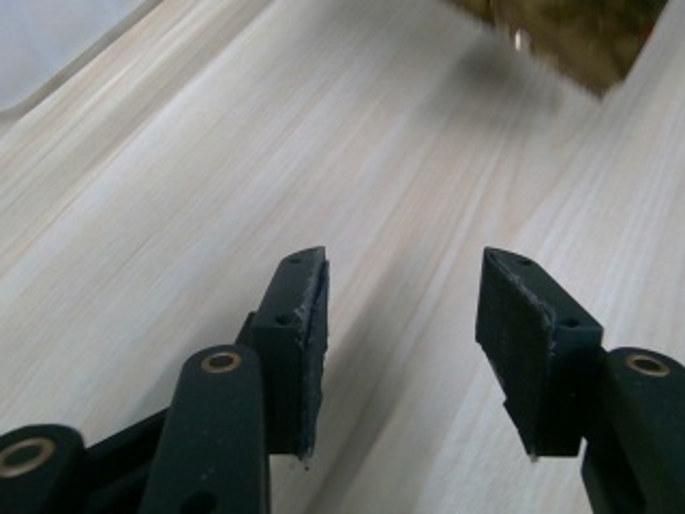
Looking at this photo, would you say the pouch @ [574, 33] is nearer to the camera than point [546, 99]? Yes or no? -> Yes.
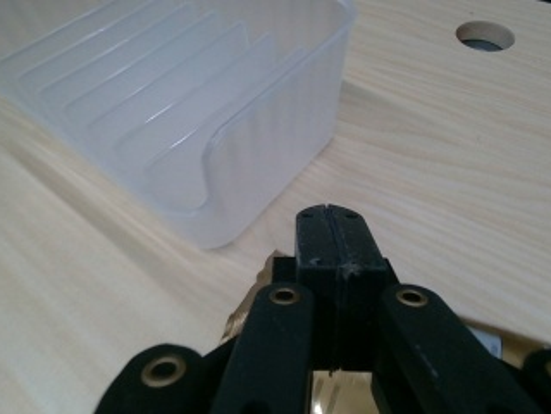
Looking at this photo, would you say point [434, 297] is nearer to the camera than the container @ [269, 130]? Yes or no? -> Yes.
